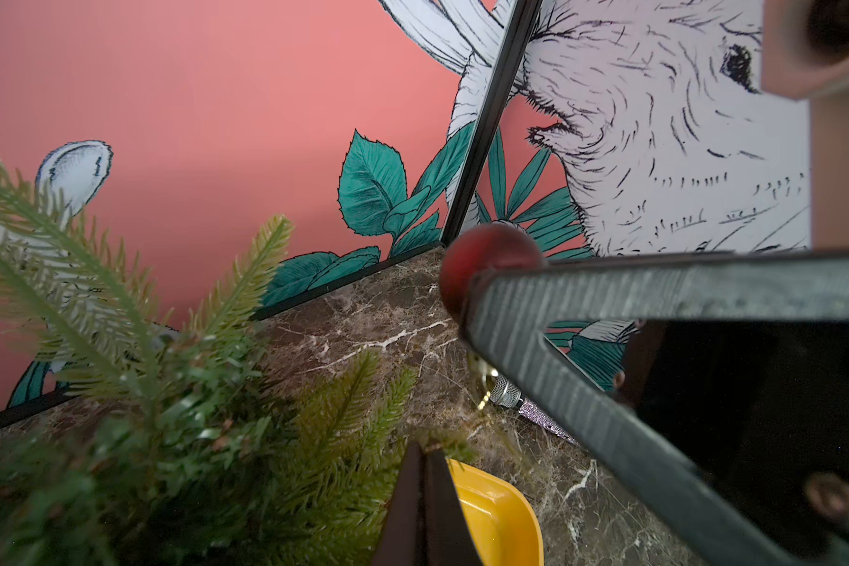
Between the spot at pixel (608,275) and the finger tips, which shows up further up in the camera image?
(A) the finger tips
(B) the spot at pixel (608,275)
(B) the spot at pixel (608,275)
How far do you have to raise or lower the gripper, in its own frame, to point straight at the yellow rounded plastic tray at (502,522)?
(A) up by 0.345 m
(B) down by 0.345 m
(B) down by 0.345 m
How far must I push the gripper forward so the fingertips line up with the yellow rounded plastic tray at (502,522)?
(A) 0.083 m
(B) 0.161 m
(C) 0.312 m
(B) 0.161 m
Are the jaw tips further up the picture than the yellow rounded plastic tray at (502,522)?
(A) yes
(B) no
(A) yes
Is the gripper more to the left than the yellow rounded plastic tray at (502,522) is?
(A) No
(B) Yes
(B) Yes
